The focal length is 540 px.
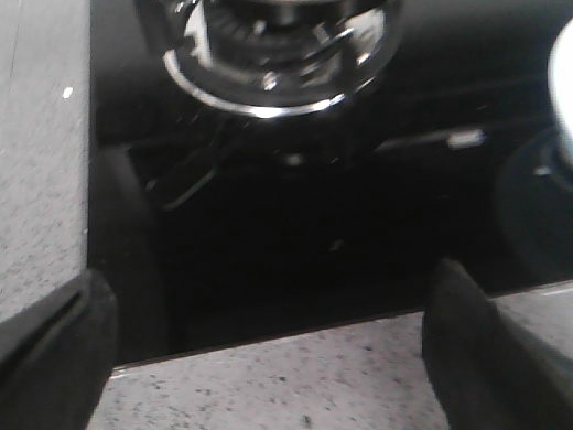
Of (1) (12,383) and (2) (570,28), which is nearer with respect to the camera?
(1) (12,383)

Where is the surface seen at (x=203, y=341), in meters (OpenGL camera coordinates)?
(-0.044, -0.067, -0.289)

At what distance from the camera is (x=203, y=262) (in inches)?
12.41

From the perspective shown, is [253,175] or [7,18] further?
[7,18]

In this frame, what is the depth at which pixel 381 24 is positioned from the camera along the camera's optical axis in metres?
0.417

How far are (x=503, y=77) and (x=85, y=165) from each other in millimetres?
299

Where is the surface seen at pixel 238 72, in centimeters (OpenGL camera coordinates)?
(-3.4, 10.2, -38.4)

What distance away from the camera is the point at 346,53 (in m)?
0.349

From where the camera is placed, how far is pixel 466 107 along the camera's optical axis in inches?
14.74

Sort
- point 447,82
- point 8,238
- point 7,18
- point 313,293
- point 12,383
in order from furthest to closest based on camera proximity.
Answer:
point 7,18 > point 447,82 > point 8,238 > point 313,293 > point 12,383

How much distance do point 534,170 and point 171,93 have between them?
254mm

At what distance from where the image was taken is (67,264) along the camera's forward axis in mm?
321

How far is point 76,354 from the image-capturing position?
0.301ft

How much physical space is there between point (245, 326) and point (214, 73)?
18.7cm

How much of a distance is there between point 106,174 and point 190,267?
0.093 metres

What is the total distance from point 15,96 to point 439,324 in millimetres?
388

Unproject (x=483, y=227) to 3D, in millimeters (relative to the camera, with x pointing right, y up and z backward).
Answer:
(116, -7, -322)

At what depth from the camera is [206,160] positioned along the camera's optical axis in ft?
1.171

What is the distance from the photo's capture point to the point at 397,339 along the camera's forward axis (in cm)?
29.0

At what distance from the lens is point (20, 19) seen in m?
0.452

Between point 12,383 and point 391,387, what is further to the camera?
point 391,387

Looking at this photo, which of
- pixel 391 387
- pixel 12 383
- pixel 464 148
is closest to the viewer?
pixel 12 383

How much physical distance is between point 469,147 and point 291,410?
20.2 cm
